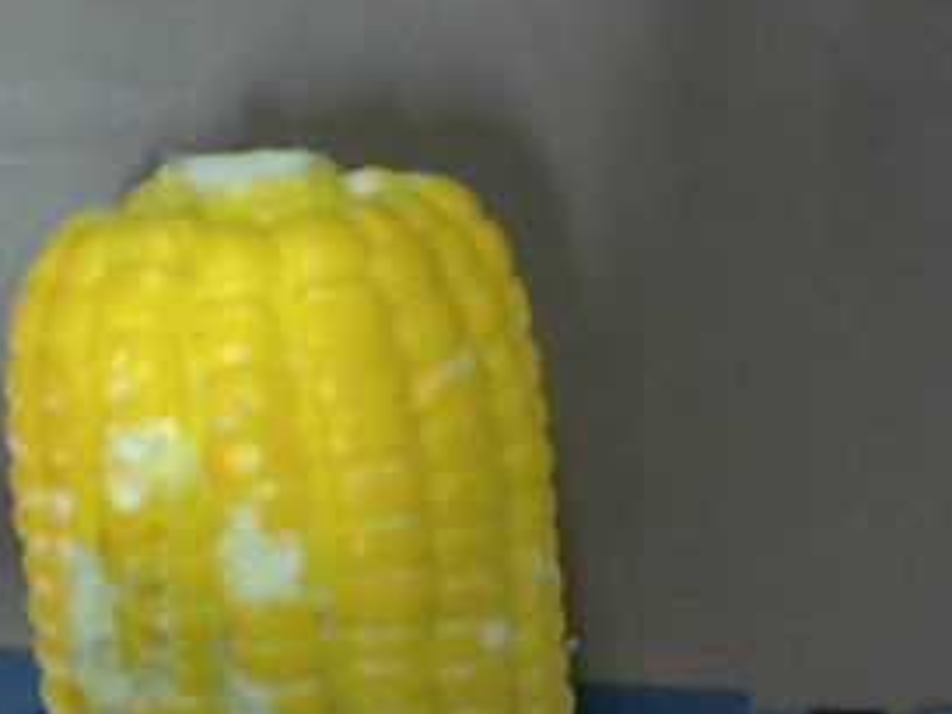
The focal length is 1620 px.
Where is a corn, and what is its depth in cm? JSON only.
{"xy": [278, 418], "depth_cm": 13.4}
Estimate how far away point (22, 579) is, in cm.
18.3
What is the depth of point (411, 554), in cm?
13.6
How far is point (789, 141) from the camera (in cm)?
17.2
